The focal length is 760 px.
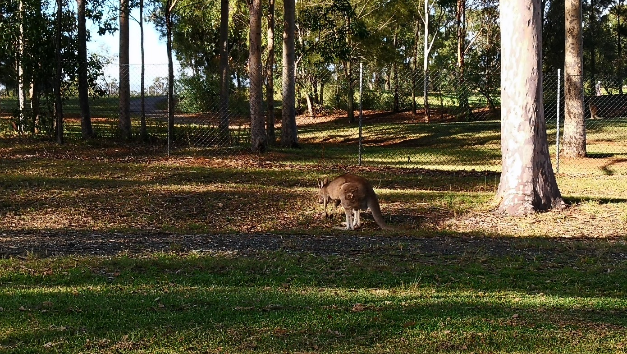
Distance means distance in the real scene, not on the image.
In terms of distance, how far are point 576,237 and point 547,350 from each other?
228 inches

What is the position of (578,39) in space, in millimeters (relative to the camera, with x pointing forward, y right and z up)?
(21254, 7517, 3893)

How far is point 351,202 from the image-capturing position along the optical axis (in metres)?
10.8

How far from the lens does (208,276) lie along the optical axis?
25.4 ft

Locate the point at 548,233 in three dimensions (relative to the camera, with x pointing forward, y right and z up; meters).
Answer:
(10.92, 3.43, -0.82)

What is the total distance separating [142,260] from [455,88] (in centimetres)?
3133

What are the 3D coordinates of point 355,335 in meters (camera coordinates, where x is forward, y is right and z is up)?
(5.55, 0.31, -1.16)

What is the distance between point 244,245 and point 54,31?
55.8 ft

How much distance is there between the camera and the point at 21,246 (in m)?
9.22

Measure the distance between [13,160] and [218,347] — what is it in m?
14.4

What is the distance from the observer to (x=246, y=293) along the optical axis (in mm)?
6896

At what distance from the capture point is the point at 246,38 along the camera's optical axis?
137 feet

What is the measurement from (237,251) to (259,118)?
40.3ft

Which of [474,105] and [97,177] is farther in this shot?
[474,105]

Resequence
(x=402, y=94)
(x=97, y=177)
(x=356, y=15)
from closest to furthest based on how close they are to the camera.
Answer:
(x=97, y=177)
(x=356, y=15)
(x=402, y=94)

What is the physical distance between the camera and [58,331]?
219 inches

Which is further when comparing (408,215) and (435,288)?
(408,215)

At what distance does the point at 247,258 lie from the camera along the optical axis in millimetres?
8684

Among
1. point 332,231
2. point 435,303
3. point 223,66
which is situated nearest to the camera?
point 435,303

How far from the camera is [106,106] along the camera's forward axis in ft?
122

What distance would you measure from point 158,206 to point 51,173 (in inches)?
185

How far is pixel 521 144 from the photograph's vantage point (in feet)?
40.6

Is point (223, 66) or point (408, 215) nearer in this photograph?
point (408, 215)
